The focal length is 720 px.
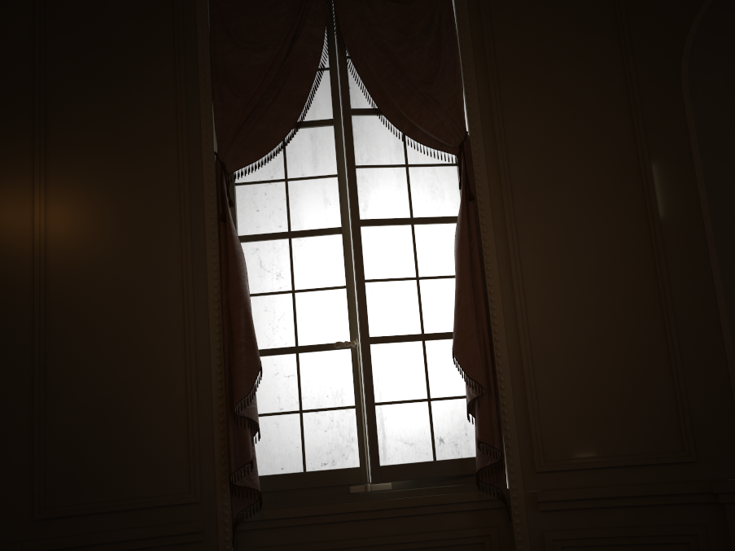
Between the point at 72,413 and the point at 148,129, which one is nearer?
the point at 72,413

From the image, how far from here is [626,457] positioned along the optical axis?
3.15m

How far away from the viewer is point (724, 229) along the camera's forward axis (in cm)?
327

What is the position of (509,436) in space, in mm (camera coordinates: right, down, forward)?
(664, 756, 3337)

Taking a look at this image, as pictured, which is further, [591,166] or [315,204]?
[315,204]

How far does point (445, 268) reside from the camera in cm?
379

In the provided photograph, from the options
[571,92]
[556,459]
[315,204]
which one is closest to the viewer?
[556,459]

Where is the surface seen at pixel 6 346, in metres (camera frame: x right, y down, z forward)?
(-1.60, 0.32, 3.25)

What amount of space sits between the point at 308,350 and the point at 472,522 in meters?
1.20

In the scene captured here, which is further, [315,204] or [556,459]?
[315,204]

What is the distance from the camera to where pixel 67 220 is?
348cm

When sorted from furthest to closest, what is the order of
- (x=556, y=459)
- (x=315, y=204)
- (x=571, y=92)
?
(x=315, y=204)
(x=571, y=92)
(x=556, y=459)

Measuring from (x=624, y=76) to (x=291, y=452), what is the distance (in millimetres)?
2471

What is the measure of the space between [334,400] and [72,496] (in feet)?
4.21

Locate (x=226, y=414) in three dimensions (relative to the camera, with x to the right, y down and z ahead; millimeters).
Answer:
(-670, 664, 3441)

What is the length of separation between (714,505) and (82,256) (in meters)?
3.05

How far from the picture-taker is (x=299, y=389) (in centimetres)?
371

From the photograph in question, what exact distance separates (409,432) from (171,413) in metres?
1.15

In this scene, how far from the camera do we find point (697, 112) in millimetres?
3348

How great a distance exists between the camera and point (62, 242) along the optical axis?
11.3ft

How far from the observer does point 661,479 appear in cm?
309

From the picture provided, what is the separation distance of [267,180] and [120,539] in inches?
76.2

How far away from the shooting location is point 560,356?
3.35 m
